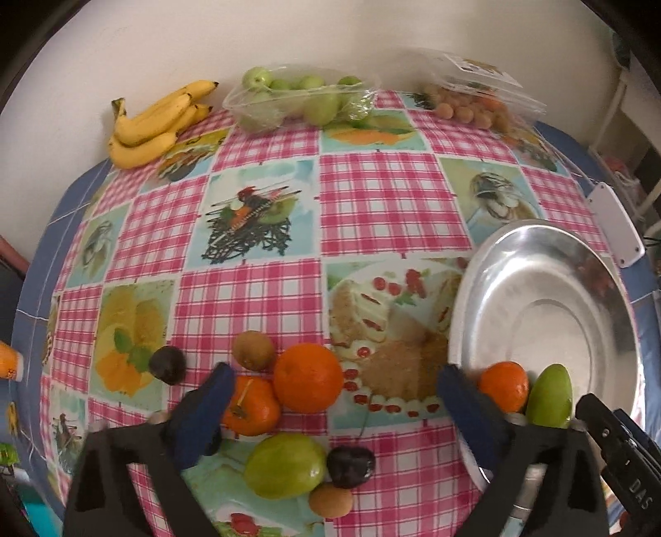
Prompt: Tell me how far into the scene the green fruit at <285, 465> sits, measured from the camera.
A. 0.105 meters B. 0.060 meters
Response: A

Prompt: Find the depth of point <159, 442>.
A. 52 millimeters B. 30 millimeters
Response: A

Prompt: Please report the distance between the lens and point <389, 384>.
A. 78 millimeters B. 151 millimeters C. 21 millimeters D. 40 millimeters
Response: B

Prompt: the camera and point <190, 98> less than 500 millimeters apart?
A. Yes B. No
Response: A

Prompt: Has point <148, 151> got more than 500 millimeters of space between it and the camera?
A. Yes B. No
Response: B

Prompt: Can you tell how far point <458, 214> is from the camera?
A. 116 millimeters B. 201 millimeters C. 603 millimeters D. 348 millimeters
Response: B

